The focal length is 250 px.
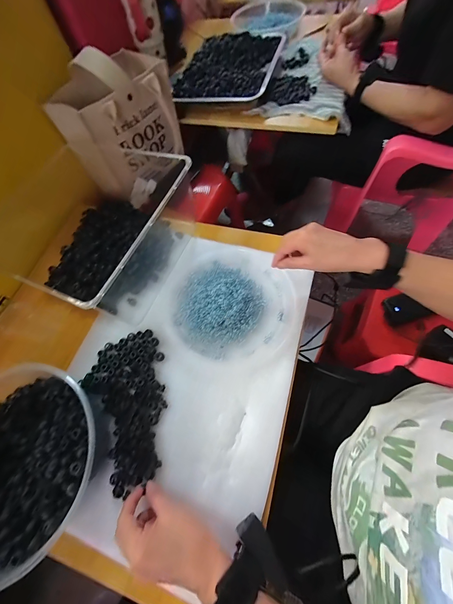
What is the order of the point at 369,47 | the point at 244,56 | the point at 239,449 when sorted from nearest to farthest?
the point at 239,449 < the point at 369,47 < the point at 244,56

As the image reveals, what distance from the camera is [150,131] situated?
628 millimetres

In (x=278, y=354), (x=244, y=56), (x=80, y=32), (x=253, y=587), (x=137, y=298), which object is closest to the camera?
(x=253, y=587)

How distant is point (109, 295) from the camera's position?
524 mm

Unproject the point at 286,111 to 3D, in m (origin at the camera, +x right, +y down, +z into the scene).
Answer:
(0.156, -0.495, 0.654)

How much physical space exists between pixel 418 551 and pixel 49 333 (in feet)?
2.05

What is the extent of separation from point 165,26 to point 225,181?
0.51m

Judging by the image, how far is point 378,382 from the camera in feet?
1.38

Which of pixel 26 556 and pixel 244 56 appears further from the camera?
pixel 244 56

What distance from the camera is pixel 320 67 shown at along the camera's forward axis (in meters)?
0.68

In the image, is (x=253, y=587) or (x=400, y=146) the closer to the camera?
(x=253, y=587)

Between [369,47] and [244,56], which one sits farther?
[244,56]

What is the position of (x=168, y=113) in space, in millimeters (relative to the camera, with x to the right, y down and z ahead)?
(-142, -457, 612)

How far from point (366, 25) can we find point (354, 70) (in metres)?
0.12

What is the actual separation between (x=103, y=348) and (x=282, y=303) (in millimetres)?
349

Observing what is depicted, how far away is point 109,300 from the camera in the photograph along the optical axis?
1.702ft

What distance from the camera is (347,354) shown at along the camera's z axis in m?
0.75

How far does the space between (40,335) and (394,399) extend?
0.66 meters

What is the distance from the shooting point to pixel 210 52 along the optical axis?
2.386ft

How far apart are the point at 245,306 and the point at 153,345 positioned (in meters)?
0.18

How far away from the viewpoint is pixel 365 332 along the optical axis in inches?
29.15

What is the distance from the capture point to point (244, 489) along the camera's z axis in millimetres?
375

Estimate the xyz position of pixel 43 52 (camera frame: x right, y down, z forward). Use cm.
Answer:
(-47.5, -64.6, 65.4)
